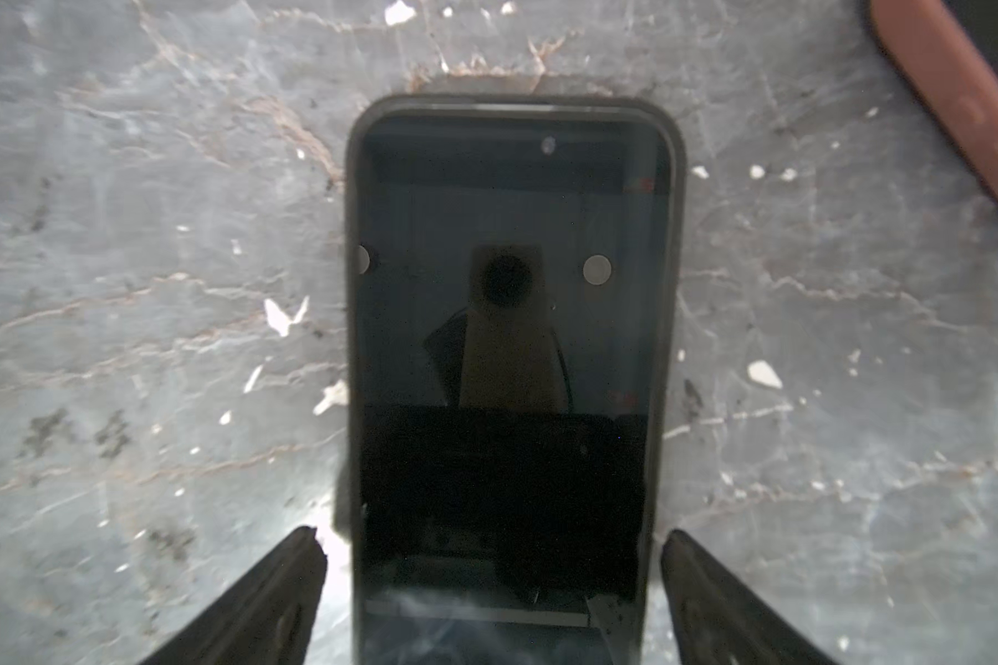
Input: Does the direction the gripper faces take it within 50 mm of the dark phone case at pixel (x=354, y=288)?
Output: no
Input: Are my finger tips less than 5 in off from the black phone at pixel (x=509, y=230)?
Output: yes
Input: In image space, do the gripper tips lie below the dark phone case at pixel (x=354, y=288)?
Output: yes
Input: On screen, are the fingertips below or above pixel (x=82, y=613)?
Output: above
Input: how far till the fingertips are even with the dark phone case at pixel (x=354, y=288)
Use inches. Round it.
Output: 1
